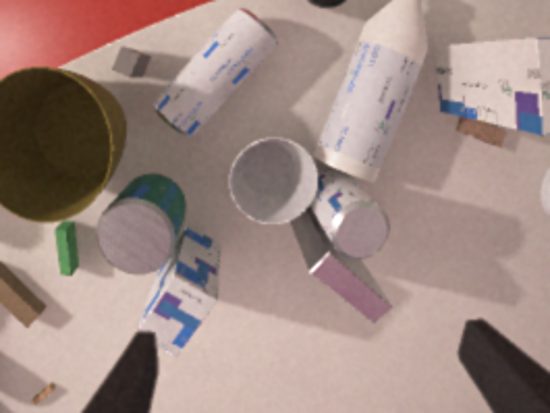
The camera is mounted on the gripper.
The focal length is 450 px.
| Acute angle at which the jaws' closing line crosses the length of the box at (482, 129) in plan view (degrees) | 15° |
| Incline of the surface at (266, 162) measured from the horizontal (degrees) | 0° |
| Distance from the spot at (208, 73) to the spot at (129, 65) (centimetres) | 7 cm |
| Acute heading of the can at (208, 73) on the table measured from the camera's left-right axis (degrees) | 46° |
